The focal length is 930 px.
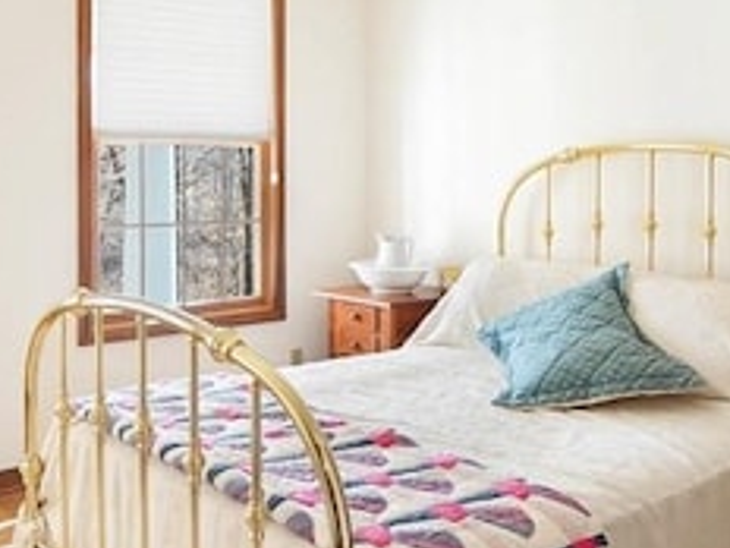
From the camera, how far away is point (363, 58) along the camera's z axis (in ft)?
15.2

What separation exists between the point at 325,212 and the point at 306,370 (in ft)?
5.25

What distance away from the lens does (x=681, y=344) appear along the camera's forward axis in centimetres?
294

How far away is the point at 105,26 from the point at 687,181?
2326 mm

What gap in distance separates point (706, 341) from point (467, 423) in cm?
81

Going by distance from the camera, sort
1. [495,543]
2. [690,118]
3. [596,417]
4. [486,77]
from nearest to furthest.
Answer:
[495,543]
[596,417]
[690,118]
[486,77]

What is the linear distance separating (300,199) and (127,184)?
0.86m

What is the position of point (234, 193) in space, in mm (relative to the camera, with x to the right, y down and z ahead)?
(-626, -383, 4320)

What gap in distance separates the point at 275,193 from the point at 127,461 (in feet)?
7.28

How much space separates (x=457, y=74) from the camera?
420 centimetres

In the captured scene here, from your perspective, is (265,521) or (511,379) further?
(511,379)

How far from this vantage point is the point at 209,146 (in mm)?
4176

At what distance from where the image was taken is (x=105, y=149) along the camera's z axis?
3845 mm

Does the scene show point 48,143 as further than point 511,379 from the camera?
Yes

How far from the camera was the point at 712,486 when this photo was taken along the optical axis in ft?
7.52

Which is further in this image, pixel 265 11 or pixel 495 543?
pixel 265 11

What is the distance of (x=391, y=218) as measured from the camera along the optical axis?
4.61m

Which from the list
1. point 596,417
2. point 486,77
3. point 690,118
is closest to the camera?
point 596,417

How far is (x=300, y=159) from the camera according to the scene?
14.5 ft

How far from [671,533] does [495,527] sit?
0.54 meters

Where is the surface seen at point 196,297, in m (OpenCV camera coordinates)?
(-0.78, 0.10, 4.23)

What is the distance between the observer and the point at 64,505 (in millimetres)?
2546

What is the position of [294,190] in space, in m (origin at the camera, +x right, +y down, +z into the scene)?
(-0.35, -0.40, 4.40)
